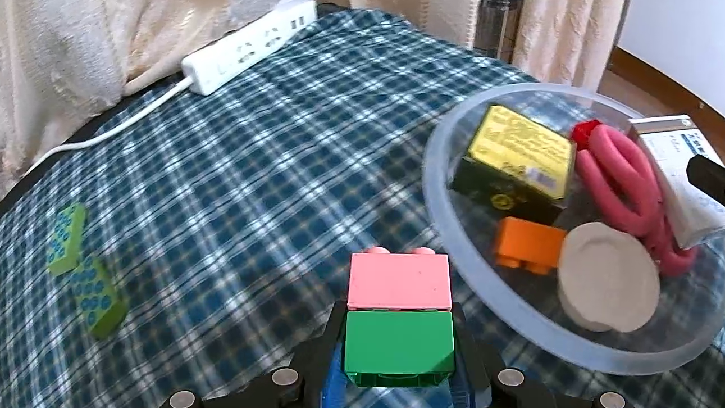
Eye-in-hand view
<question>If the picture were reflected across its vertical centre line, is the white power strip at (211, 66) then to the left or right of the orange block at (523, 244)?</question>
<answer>right</answer>
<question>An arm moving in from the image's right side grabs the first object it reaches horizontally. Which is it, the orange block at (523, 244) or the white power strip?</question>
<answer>the orange block</answer>
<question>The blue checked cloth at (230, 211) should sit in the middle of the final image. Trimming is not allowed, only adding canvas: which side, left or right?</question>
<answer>left</answer>
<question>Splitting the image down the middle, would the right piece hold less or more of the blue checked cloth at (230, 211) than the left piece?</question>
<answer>less</answer>
